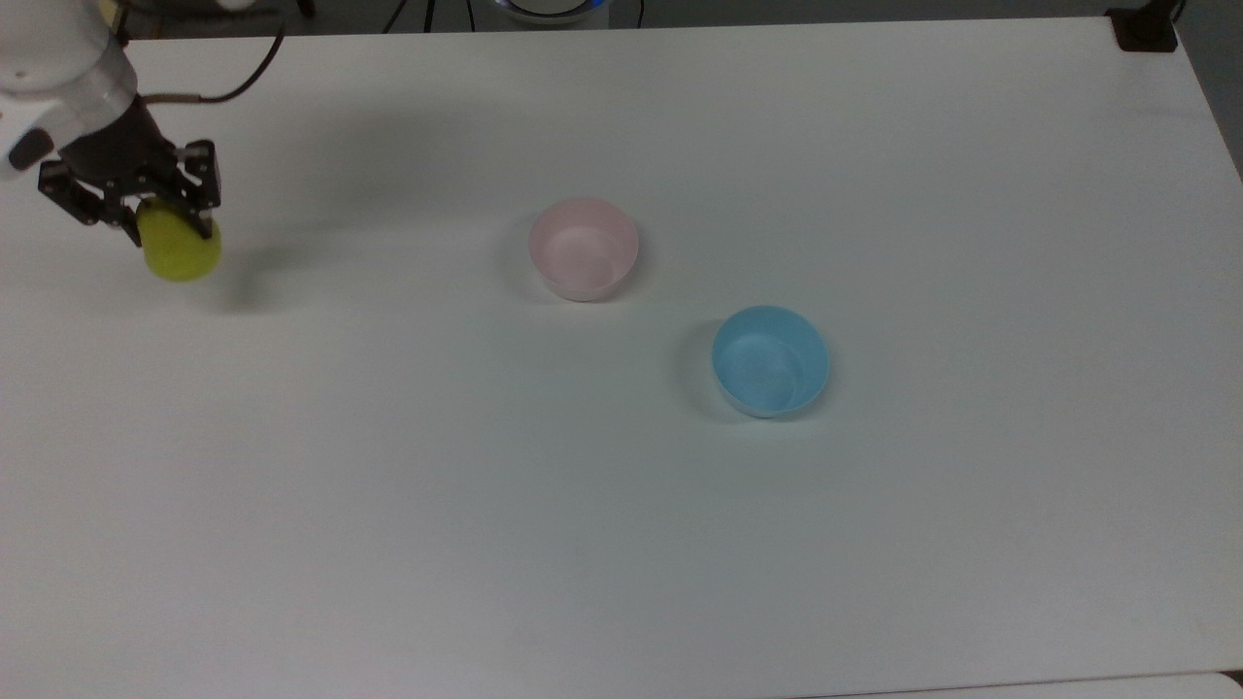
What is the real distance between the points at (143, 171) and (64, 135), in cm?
9.5
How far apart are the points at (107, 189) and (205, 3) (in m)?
0.23
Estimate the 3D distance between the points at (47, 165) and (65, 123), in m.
0.13
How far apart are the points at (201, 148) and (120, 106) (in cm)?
9.4
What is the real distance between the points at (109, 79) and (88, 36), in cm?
3.3
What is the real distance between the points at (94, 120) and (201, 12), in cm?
12.5
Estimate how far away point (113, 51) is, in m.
0.61
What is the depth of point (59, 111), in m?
0.60
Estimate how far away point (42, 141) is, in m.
0.60
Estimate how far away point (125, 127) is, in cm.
65.5
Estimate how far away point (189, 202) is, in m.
0.76
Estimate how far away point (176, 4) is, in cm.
56.6
